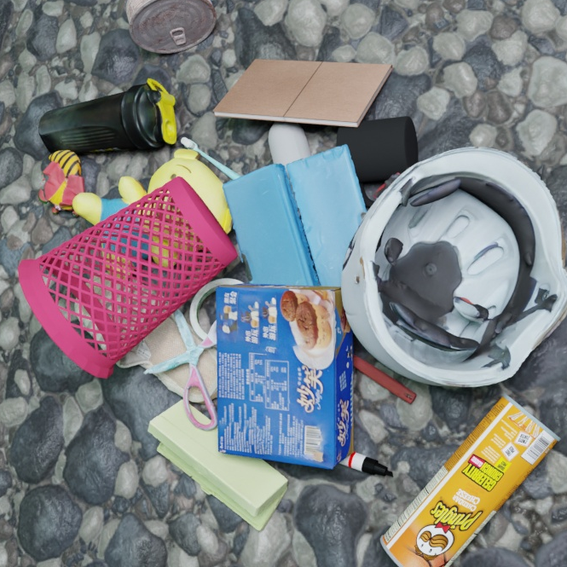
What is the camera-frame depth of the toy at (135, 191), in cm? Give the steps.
Opposite edges: (71, 204), (231, 215)
Actual size across the line of sight ≈ 22.7 cm
Apparent size = sqrt((231 - 71)^2 + (215 - 204)^2) = 160 px
Focal length ≈ 780 px
Depth = focal length * actual size / apparent size = 780 * 22.7 / 160 = 110.7 cm
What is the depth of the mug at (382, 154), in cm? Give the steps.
Opposite edges: (335, 143), (417, 143)
Actual size across the line of sight ≈ 10.5 cm
Apparent size = 417 - 335 = 82 px
Depth = focal length * actual size / apparent size = 780 * 10.5 / 82 = 99.9 cm
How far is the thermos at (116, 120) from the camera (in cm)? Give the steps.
Opposite edges: (42, 142), (175, 100)
Actual size across the line of sight ≈ 21.1 cm
Apparent size = sqrt((175 - 42)^2 + (142 - 100)^2) = 139 px
Depth = focal length * actual size / apparent size = 780 * 21.1 / 139 = 118.4 cm
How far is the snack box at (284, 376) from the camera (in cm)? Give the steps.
Opposite edges: (284, 286), (284, 462)
Actual size across the line of sight ≈ 21.1 cm
Apparent size = 462 - 286 = 176 px
Depth = focal length * actual size / apparent size = 780 * 21.1 / 176 = 93.5 cm
